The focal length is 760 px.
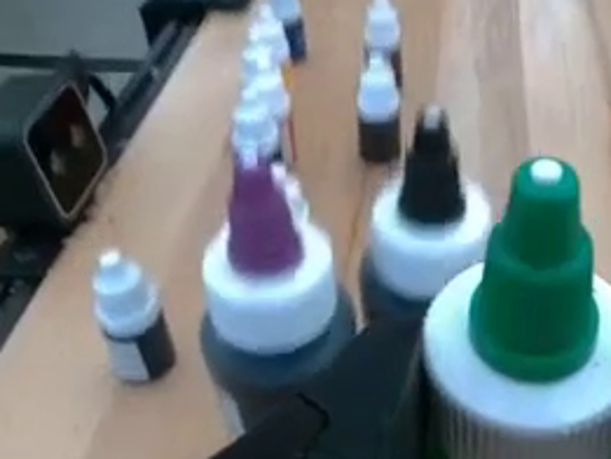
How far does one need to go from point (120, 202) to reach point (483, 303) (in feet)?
0.884

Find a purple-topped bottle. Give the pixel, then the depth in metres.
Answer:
[265, 254], 0.156 metres

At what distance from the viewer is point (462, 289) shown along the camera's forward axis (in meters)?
0.096

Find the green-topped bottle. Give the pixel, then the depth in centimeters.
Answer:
(527, 371), 8.5 centimeters

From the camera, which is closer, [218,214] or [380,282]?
[380,282]

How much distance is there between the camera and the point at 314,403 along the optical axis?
7.5 centimetres

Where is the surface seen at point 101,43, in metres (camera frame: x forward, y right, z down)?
(2.183, -0.540, -0.508)

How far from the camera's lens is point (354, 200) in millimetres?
325

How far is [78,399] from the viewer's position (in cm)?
26.4

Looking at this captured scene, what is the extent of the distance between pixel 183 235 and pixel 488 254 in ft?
0.795

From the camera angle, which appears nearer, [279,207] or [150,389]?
[279,207]

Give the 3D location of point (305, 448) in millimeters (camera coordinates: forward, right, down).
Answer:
(66, 0, 18)

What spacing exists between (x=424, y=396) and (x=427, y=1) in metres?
0.404

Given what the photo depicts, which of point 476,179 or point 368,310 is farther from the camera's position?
point 476,179

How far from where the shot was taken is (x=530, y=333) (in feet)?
0.272

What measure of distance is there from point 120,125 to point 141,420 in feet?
0.571

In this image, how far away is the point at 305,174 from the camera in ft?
1.119

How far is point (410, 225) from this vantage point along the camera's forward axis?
0.167 meters

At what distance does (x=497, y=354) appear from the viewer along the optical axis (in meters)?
0.086
